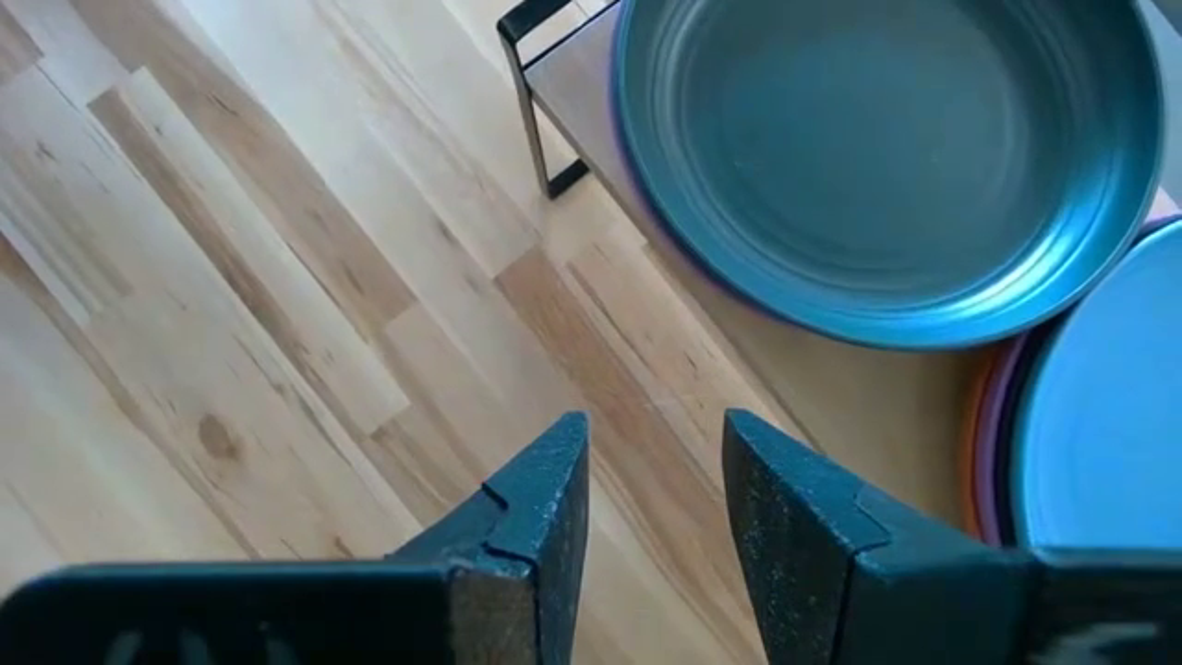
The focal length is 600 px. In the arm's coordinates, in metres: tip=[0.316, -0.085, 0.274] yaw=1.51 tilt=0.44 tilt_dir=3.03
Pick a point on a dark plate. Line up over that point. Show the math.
Dark plate: pixel (887, 169)
Where the gripper would land: (610, 397)
Gap right in the picture ≈ 0.097 m
Gap up in the picture ≈ 0.088 m
Picture right, in the arm's axes = (cos(yaw), sin(yaw)) = (cos(1.51), sin(1.51)) = (0.061, 0.998)
Picture up, in the arm's axes = (-sin(yaw), cos(yaw)) = (-0.998, 0.061)
Move = gap right * picture right + gap up * picture up = 0.097 * (0.061, 0.998) + 0.088 * (-0.998, 0.061) = (-0.082, 0.102) m
Goal = tip + move = (0.316, -0.085) + (-0.082, 0.102) = (0.234, 0.017) m
Distance to move = sqrt((-0.082)^2 + 0.102^2) = 0.131 m
Already lined up (within 0.02 m)? 0.131 >= 0.02, so no
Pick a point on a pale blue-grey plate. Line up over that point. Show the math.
Pale blue-grey plate: pixel (1109, 407)
Where the gripper would land: (610, 397)
Gap right in the picture ≈ 0.171 m
Gap up in the picture ≈ 0.000 m
Picture right, in the arm's axes = (cos(yaw), sin(yaw)) = (cos(1.51), sin(1.51)) = (0.061, 0.998)
Picture up, in the arm's axes = (-sin(yaw), cos(yaw)) = (-0.998, 0.061)
Move = gap right * picture right + gap up * picture up = 0.171 * (0.061, 0.998) + 0.000 * (-0.998, 0.061) = (0.010, 0.171) m
Goal = tip + move = (0.316, -0.085) + (0.010, 0.171) = (0.326, 0.086) m
Distance to move = sqrt(0.010^2 + 0.171^2) = 0.171 m
Already lined up (within 0.02 m)? 0.171 >= 0.02, so no
